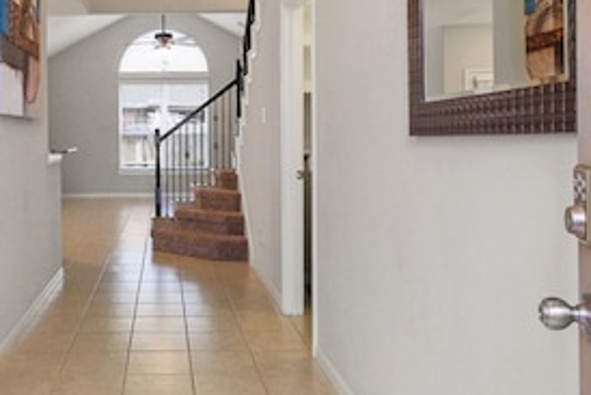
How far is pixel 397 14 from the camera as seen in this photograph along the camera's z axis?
235 cm

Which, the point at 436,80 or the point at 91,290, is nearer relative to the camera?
the point at 436,80

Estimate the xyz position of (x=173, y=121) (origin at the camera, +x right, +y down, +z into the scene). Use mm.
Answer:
(-2126, -1309, 12386)

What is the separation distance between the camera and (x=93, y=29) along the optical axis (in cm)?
1166

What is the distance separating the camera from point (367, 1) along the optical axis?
266cm

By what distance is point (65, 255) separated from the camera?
6451 mm

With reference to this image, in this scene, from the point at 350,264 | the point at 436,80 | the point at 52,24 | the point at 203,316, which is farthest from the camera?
the point at 52,24

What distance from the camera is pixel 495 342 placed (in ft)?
5.90

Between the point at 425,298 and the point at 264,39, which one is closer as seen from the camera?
the point at 425,298

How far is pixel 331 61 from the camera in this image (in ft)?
10.5

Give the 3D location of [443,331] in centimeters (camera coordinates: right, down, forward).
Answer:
(38, 35, 210)

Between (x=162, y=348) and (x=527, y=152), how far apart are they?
261cm

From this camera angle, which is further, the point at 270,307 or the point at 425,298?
the point at 270,307

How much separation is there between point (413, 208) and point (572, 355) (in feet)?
2.80

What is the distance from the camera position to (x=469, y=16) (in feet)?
6.12

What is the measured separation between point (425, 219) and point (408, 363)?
49cm

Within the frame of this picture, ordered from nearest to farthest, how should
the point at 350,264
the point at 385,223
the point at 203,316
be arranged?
1. the point at 385,223
2. the point at 350,264
3. the point at 203,316

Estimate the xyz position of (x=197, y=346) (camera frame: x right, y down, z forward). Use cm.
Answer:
(-52, 77, 384)

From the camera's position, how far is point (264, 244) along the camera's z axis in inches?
218

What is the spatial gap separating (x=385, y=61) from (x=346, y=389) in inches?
54.3

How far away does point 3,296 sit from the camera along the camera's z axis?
345cm

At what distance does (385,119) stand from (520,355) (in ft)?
3.42

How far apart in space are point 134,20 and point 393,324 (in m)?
10.7
